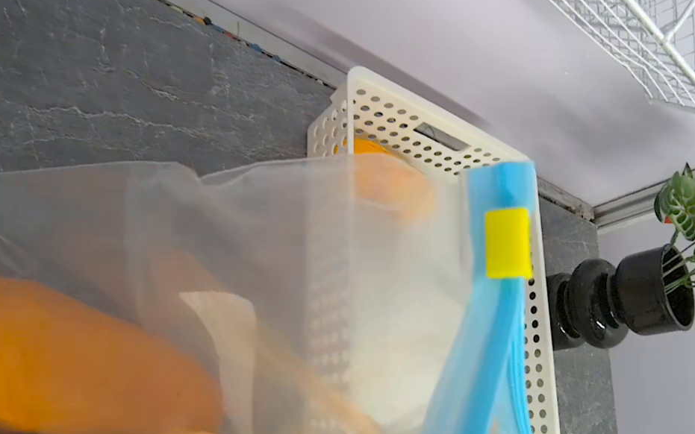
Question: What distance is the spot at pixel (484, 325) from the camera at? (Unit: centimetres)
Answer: 9.3 cm

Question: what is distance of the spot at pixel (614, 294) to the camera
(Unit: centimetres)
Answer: 51.4 cm

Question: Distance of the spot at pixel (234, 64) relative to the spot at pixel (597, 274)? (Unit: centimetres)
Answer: 42.6 cm

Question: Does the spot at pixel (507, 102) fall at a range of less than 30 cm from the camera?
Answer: no

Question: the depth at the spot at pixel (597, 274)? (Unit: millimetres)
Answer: 542 mm

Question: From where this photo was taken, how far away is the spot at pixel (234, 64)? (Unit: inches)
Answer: 18.5 in

